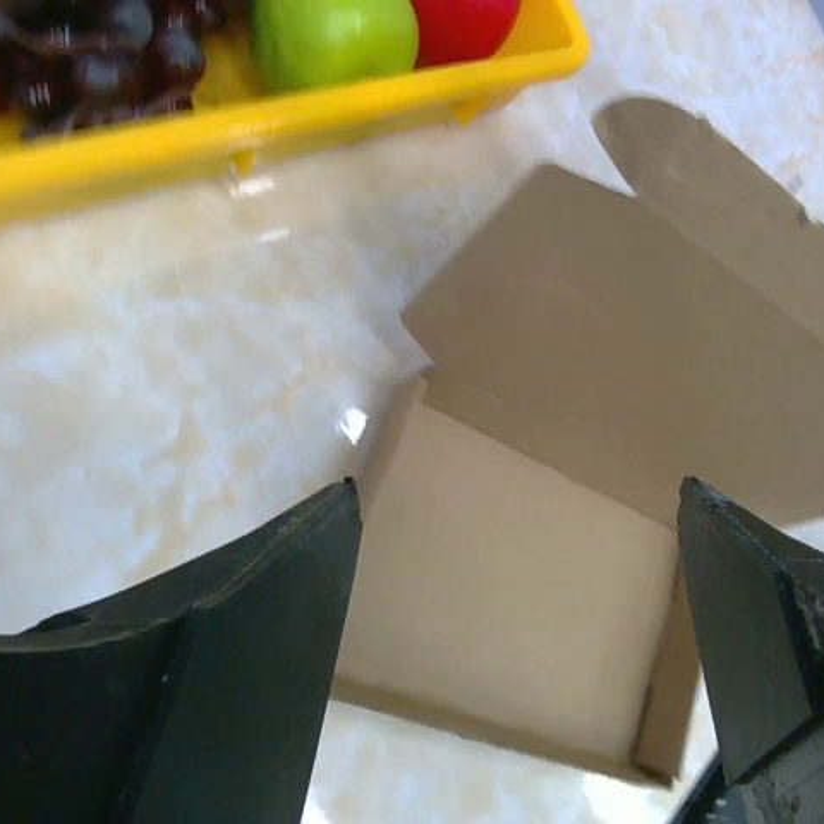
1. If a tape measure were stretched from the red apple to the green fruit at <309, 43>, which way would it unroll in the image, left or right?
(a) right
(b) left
(b) left
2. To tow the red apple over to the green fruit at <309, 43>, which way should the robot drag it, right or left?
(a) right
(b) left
(b) left
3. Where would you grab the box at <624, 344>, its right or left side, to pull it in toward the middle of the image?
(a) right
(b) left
(b) left
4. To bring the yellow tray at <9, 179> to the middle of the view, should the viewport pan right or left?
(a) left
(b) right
(a) left
